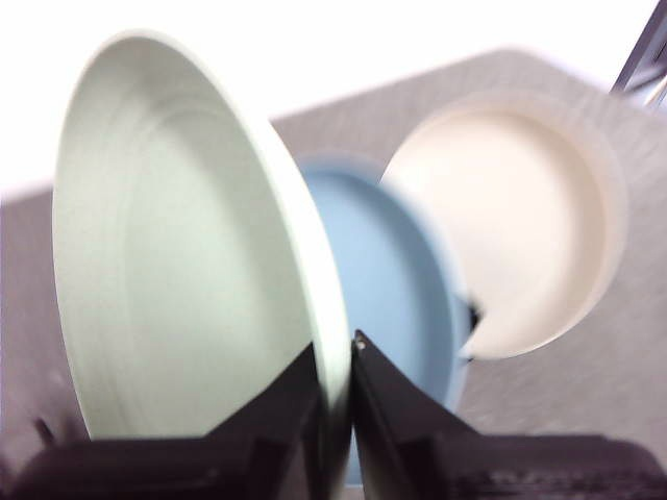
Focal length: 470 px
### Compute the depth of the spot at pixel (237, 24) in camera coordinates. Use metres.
0.537 meters.

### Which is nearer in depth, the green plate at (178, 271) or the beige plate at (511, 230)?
The green plate.

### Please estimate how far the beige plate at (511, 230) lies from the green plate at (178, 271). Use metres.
0.283 meters.

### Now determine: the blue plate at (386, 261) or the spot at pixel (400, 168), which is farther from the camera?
The spot at pixel (400, 168).

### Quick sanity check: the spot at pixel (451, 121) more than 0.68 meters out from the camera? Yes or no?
No.

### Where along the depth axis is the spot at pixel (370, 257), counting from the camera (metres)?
0.299 meters.

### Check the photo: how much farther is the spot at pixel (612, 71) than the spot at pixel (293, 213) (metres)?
1.223 meters.

